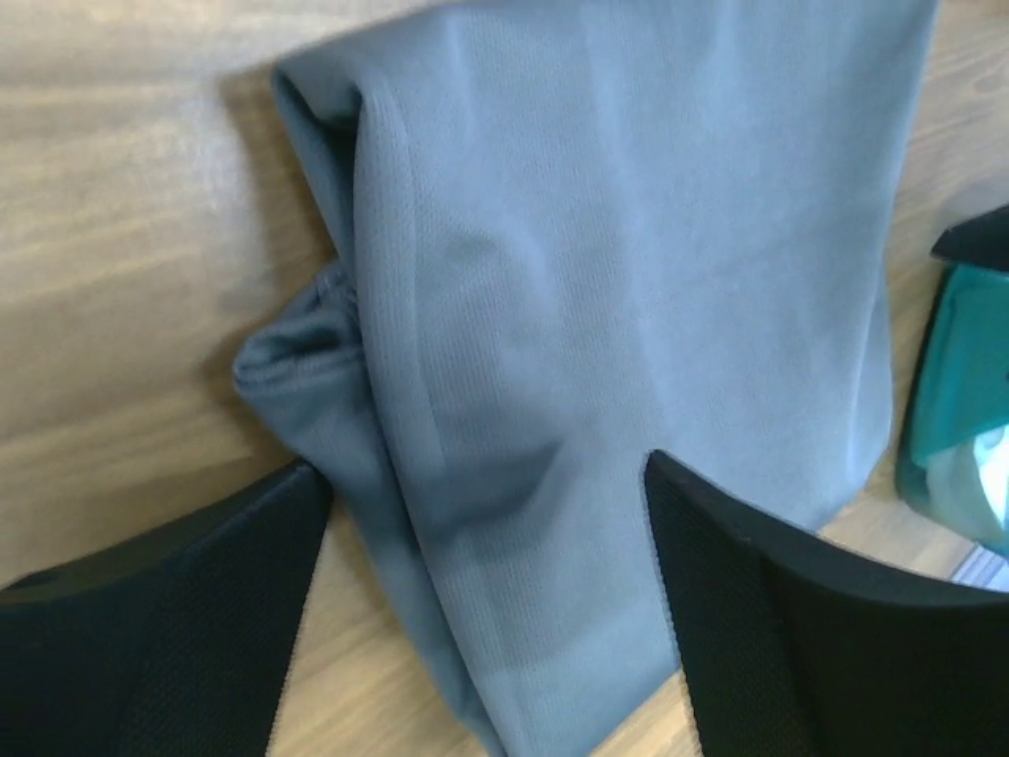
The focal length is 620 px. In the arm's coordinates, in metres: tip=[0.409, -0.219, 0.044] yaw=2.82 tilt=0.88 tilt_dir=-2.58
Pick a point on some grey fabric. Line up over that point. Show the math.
Grey fabric: pixel (607, 212)
Where the gripper would land: (479, 462)
Offset right in the image ≈ 0.044 m
Offset up in the image ≈ 0.059 m
Image right, in the arm's axes = (cos(yaw), sin(yaw)) = (cos(2.82), sin(2.82)) = (-0.949, 0.316)
Image up, in the arm's axes = (-sin(yaw), cos(yaw)) = (-0.316, -0.949)
Move = offset right * image right + offset up * image up = 0.044 * (-0.949, 0.316) + 0.059 * (-0.316, -0.949) = (-0.060, -0.042) m
Target = tip + move = (0.409, -0.219) + (-0.060, -0.042) = (0.349, -0.261) m
Length of the move = sqrt((-0.060)^2 + (-0.042)^2) = 0.073 m
Lined up to begin with (within 0.02 m)? 0.073 >= 0.02, so no
